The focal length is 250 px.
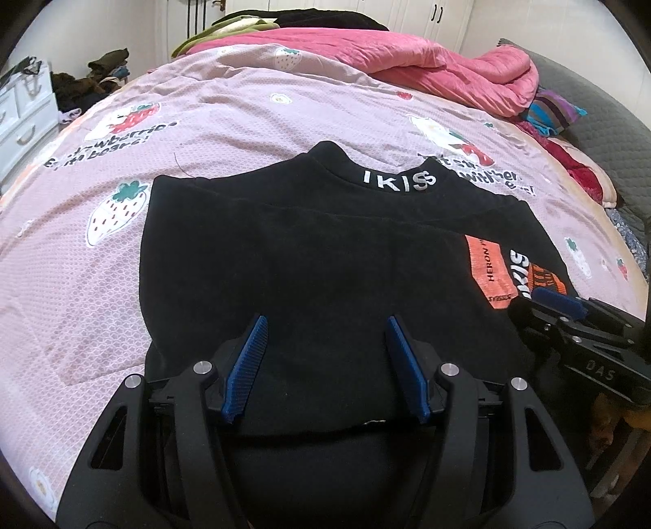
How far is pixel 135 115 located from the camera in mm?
279

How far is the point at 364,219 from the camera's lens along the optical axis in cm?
17.8

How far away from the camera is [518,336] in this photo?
13.2 centimetres

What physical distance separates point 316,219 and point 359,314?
0.239 feet

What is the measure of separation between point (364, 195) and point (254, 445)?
0.191 m

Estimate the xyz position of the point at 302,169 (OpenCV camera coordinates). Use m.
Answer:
(-0.020, -0.076, 0.203)

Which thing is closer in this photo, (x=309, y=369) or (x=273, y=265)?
(x=309, y=369)

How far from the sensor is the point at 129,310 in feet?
0.379

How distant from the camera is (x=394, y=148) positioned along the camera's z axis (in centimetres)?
29.0

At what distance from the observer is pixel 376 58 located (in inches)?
21.16

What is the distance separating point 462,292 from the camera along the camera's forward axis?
0.492 ft

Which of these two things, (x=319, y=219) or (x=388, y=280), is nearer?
(x=388, y=280)

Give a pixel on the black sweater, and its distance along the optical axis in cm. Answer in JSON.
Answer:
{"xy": [326, 252], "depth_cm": 14.9}

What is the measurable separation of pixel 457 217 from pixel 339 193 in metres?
0.115

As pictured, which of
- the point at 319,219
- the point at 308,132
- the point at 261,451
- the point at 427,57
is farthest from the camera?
the point at 427,57

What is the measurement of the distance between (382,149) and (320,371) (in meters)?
0.267

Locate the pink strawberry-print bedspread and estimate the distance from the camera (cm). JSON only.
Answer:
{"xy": [244, 110], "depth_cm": 27.8}

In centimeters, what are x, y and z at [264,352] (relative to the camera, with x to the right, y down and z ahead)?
(-2.7, 4.1, 10.4)

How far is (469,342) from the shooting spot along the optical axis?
0.124 meters
